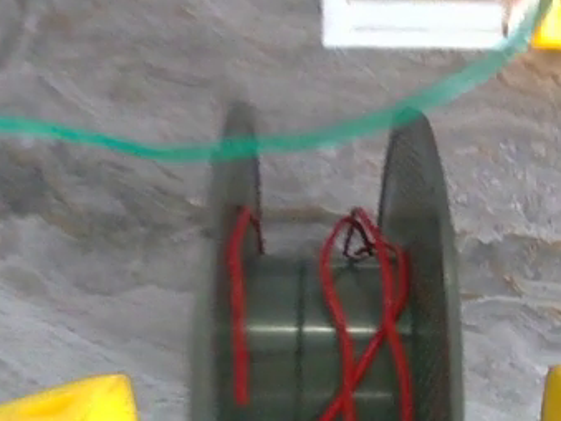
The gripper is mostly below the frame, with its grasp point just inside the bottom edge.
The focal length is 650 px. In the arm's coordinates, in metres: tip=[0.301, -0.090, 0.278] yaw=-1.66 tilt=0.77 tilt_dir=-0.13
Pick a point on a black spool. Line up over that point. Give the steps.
Black spool: at (316, 342)
Going straight down, the gripper lands at: (320, 391)
Gap right in the image: about -0.001 m
Gap up in the image: about 0.015 m
Image right, in the arm's axes = (cos(yaw), sin(yaw)) = (cos(-1.66), sin(-1.66)) = (-0.089, -0.996)
Image up, in the arm's axes = (-sin(yaw), cos(yaw)) = (0.996, -0.089)
Move = gap right * image right + gap up * image up = -0.001 * (-0.089, -0.996) + 0.015 * (0.996, -0.089) = (0.015, 0.000) m
Goal = tip + move = (0.301, -0.090) + (0.015, 0.000) = (0.316, -0.090) m
Distance to move = sqrt(0.015^2 + 0.000^2) = 0.015 m
Lined up before moving (within 0.02 m)? 0.015 < 0.02, so yes
